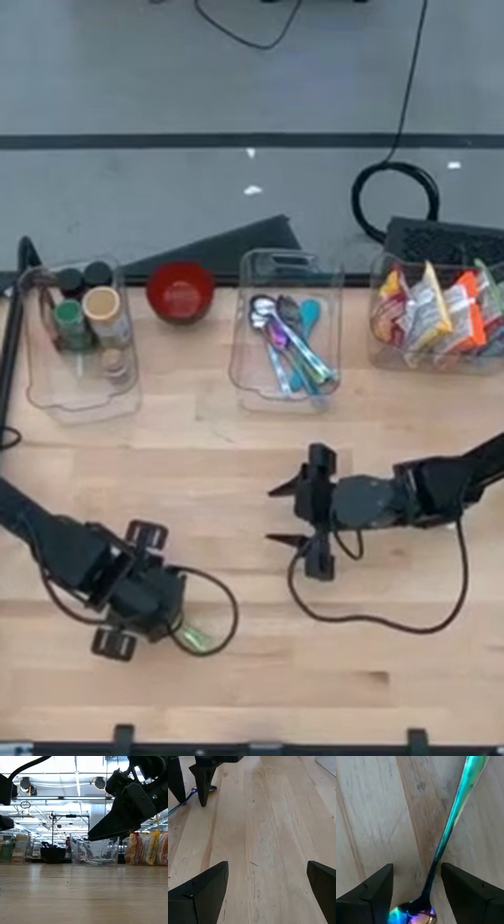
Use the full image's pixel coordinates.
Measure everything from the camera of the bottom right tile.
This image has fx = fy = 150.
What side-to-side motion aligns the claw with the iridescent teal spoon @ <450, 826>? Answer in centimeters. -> From here, 2.0 cm to the right.
